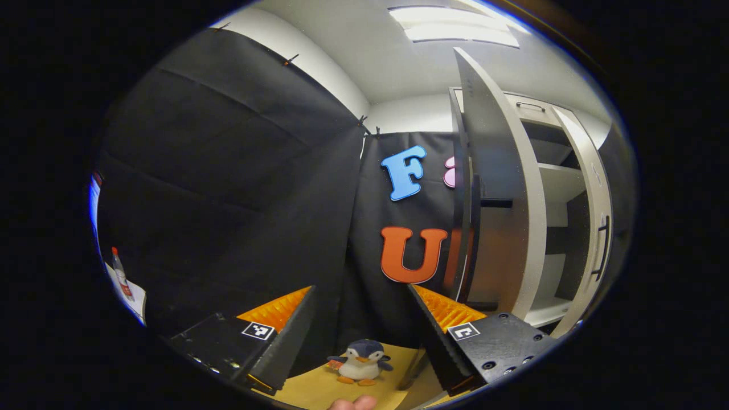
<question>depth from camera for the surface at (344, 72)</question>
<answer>Roughly 1422 millimeters from the viewpoint.</answer>
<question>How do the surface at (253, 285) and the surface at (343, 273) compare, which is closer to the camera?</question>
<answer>The surface at (253, 285) is in front.</answer>
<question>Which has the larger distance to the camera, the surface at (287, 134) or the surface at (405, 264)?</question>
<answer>The surface at (405, 264) lies farther out.</answer>
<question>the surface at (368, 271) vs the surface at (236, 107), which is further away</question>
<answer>Probably the surface at (368, 271).</answer>
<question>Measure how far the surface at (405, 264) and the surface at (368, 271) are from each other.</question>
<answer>Straight line: 184 millimeters.</answer>
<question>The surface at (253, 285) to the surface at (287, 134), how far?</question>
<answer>Roughly 637 millimeters.</answer>
